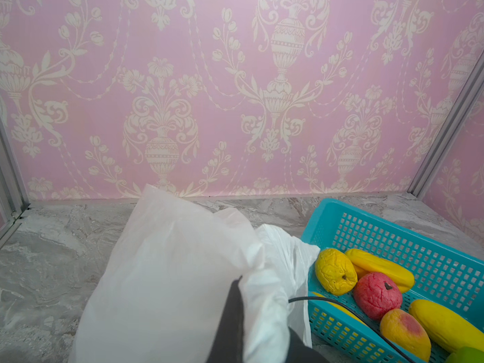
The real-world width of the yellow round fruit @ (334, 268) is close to 2.7 inches.
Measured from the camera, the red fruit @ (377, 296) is 15.7 inches away.
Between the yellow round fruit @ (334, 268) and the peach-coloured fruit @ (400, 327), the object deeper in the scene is the yellow round fruit.
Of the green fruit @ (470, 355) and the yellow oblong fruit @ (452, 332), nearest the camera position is the green fruit.
